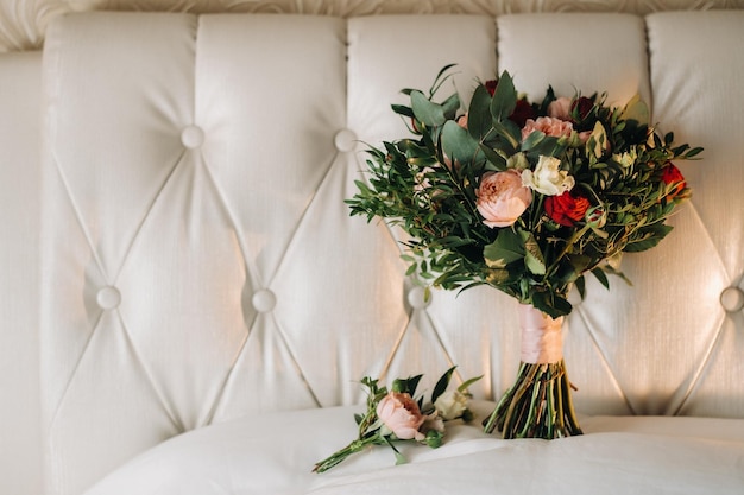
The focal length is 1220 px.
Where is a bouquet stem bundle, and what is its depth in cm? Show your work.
Location: (536, 405)
Endpoints: (487, 432), (569, 384)
Apparent size = sqrt((569 - 487)^2 + (432 - 384)^2) = 95 px
Real size: about 10.5 cm
Depth = focal length * real size / apparent size = 1220 * 10.5 / 95 = 134.8 cm
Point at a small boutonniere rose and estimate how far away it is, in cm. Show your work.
Location: (403, 417)
Endpoints: (313, 468), (479, 379)
Apparent size = sqrt((479 - 313)^2 + (468 - 379)^2) = 188 px
Real size: about 20.7 cm
Depth = focal length * real size / apparent size = 1220 * 20.7 / 188 = 134.3 cm
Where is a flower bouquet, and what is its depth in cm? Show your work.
Location: (525, 211)
Endpoints: (490, 83), (579, 432)
Apparent size = sqrt((579 - 490)^2 + (432 - 83)^2) = 360 px
Real size: about 37.9 cm
Depth = focal length * real size / apparent size = 1220 * 37.9 / 360 = 128.4 cm
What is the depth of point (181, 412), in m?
1.47
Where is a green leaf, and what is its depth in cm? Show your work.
Location: (479, 114)
Endpoints: (479, 140), (481, 84)
Apparent size = sqrt((481 - 479)^2 + (140 - 84)^2) = 56 px
Real size: about 5.7 cm
Depth = focal length * real size / apparent size = 1220 * 5.7 / 56 = 124.2 cm
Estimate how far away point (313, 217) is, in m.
1.47
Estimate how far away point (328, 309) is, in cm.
146.1
